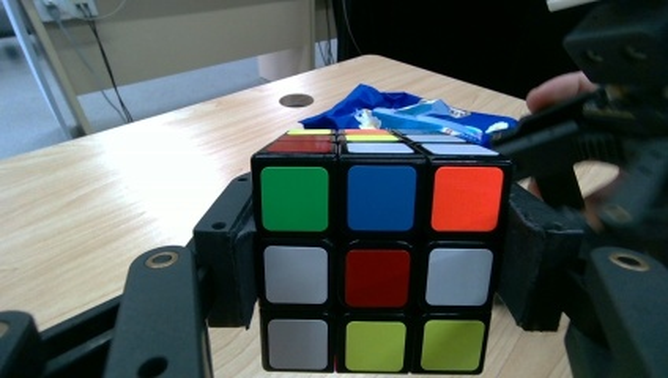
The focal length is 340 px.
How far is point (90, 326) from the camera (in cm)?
6.5
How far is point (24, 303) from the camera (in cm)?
22.4
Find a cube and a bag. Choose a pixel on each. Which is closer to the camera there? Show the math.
Cube: at (375, 260), depth ≈ 8.0 cm
Bag: at (402, 118), depth ≈ 33.5 cm
Depths: 8.0 < 33.5
Closer to the camera: cube
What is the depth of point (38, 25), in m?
1.115
